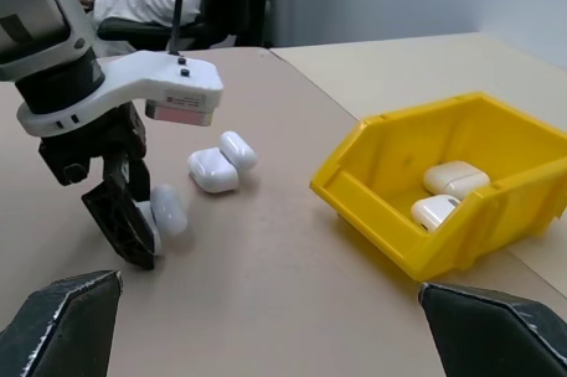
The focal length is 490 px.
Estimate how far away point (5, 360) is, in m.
0.06
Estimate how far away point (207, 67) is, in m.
0.30
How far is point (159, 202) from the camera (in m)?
0.34
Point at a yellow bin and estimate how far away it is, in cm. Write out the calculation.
Location: (391, 135)
Edges: (392, 113), (530, 234)
Size in pixels = √((530 - 392)² + (234 - 113)²) = 184 px
Physical size ≈ 13.8 cm
Distance from the camera = focal length · physical size / size in pixels = 490 · 13.8 / 184 = 36.8 cm
